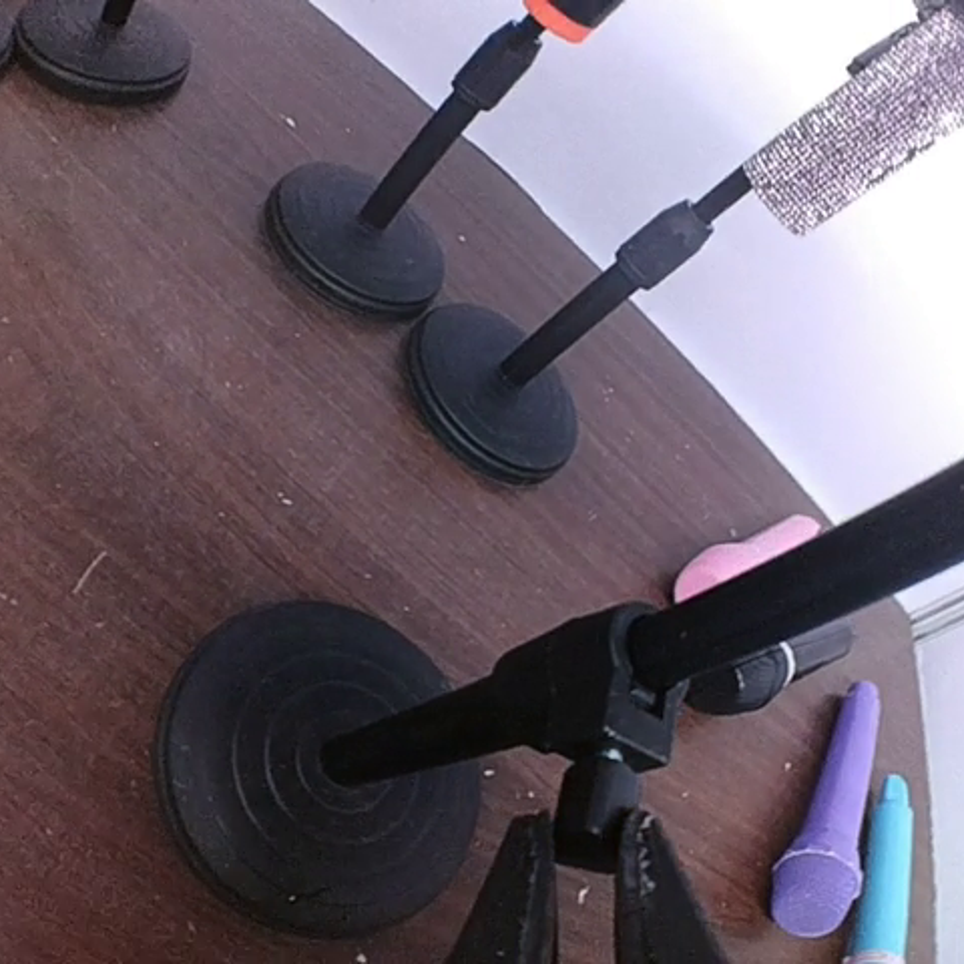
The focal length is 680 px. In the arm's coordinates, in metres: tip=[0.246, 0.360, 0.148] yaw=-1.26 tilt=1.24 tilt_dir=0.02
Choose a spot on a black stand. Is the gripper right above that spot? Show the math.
Black stand: at (105, 51)
Spot straight below the gripper: (587, 842)
Gap right in the image ~ -0.234 m
Gap up in the image ~ 0.314 m
Image right, in the arm's axes = (cos(yaw), sin(yaw)) = (cos(-1.26), sin(-1.26)) = (0.306, -0.952)
Image up, in the arm's axes = (-sin(yaw), cos(yaw)) = (0.952, 0.306)
Move = gap right * image right + gap up * image up = -0.234 * (0.306, -0.952) + 0.314 * (0.952, 0.306) = (0.227, 0.319) m
Target = tip + move = (0.246, 0.360) + (0.227, 0.319) = (0.473, 0.679) m
Length of the move = sqrt(0.227**2 + 0.319**2) = 0.392 m
Lined up (within 0.02 m)? 0.392 >= 0.02, so no
